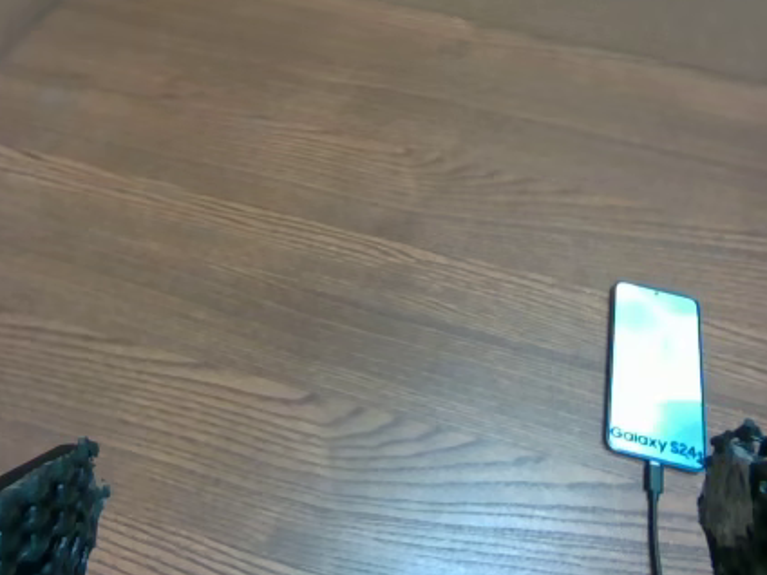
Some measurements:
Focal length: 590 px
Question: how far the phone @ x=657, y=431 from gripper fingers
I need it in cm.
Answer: 42.9 cm.

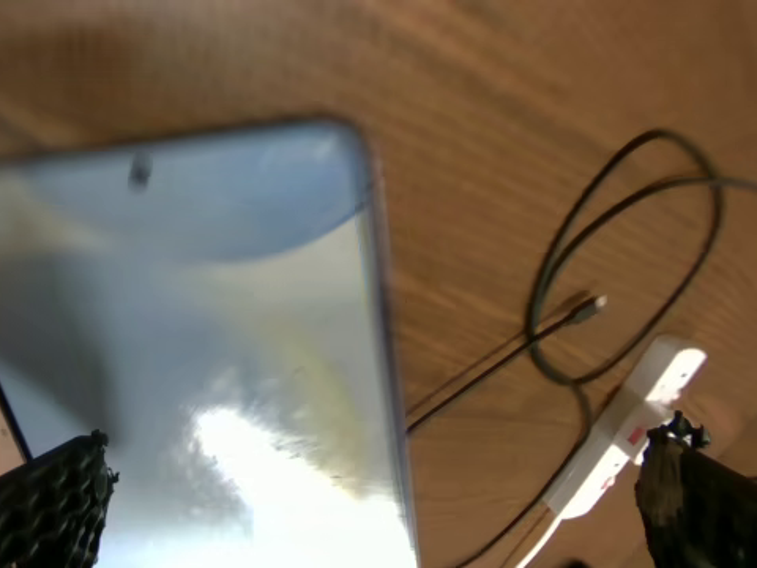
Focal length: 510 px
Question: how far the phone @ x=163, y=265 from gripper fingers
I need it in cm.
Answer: 14.3 cm.

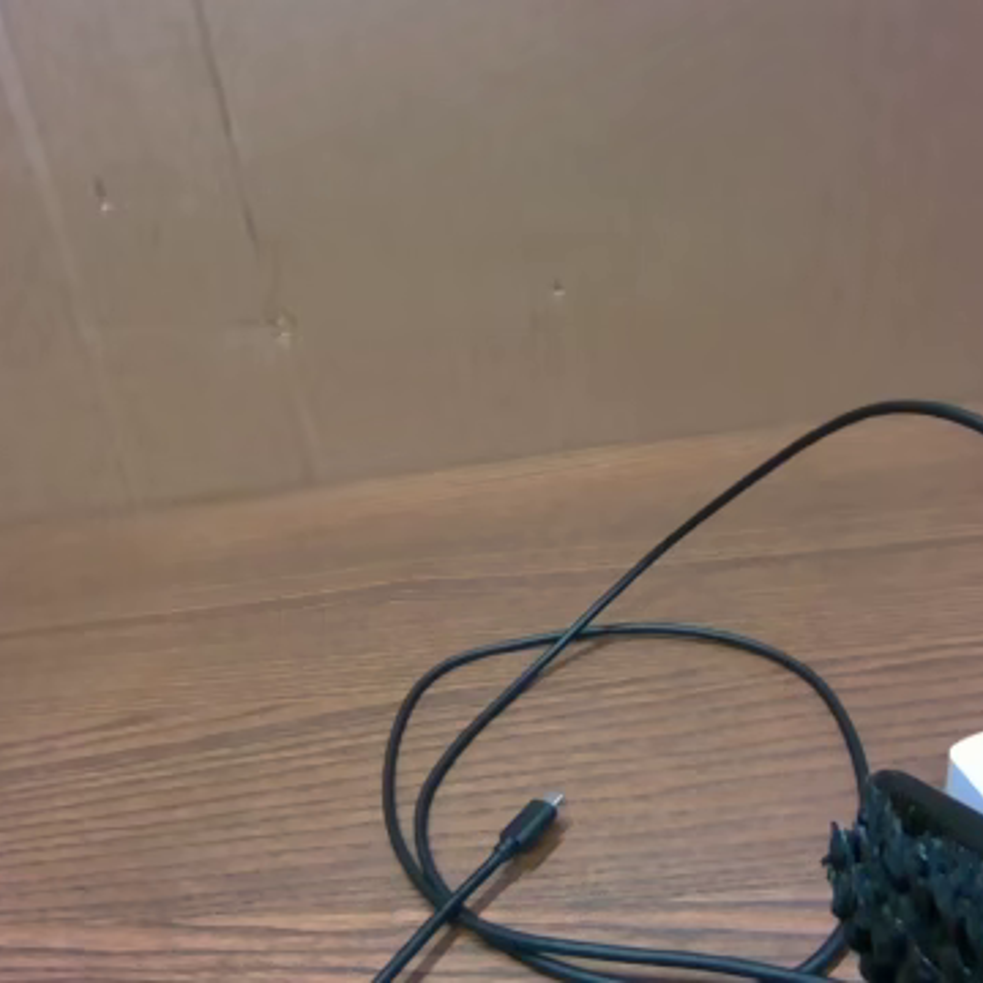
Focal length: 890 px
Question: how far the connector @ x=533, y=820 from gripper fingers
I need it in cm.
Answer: 24.2 cm.

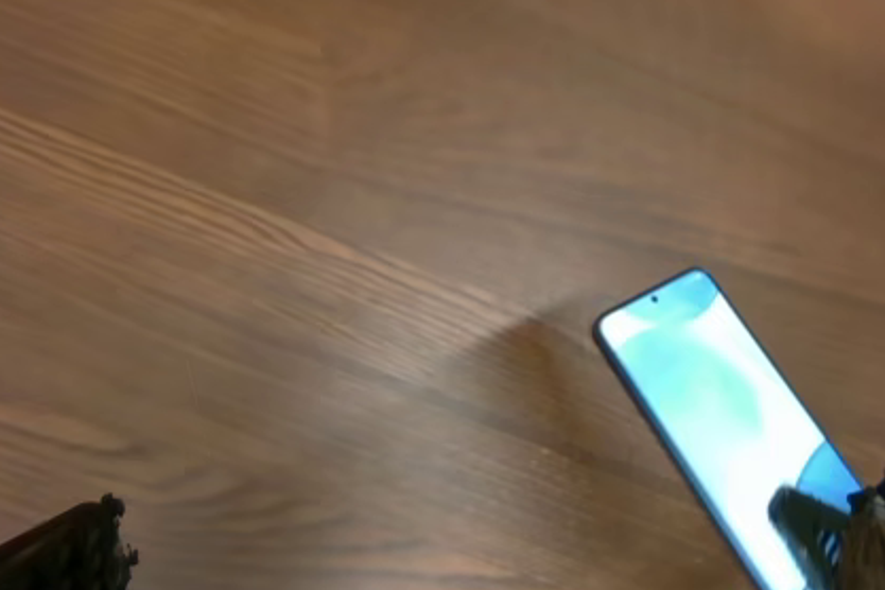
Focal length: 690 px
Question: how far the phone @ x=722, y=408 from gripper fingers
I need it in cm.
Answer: 24.5 cm.

